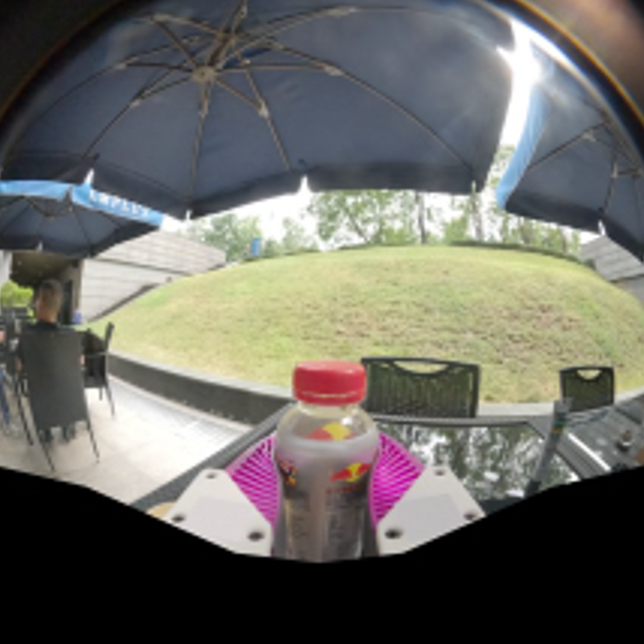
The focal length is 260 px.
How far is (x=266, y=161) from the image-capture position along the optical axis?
1705 mm

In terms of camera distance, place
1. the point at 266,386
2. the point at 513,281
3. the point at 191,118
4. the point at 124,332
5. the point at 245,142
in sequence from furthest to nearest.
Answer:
the point at 124,332
the point at 513,281
the point at 266,386
the point at 245,142
the point at 191,118

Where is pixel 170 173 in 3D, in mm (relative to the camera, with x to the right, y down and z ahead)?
(-1280, -1266, 1674)

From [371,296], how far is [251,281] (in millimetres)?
2332

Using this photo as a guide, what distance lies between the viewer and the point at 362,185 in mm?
1648

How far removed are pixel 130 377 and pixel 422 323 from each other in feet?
13.183

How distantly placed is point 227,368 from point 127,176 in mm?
2545

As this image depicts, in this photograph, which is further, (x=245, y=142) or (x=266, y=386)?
(x=266, y=386)

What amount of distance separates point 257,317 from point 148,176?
2757 mm

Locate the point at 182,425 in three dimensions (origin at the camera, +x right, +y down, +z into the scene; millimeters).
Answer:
(-1242, 920, 1968)

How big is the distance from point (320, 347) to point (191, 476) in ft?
9.825

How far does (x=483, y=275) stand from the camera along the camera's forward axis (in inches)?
148.40

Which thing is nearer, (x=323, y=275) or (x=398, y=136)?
(x=398, y=136)

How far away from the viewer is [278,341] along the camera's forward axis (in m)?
3.528

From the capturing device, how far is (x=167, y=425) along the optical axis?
6.259 feet

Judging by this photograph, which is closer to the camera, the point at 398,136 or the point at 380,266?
the point at 398,136

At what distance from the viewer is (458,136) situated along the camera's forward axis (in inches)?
46.14

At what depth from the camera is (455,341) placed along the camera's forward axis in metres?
3.040

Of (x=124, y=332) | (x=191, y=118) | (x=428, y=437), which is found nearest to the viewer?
(x=428, y=437)

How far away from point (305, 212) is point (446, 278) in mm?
3574

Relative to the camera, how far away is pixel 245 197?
198.1 centimetres

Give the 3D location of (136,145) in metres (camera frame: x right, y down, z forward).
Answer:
(-1.353, -1.300, 1.190)

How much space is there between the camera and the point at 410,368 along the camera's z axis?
987 mm
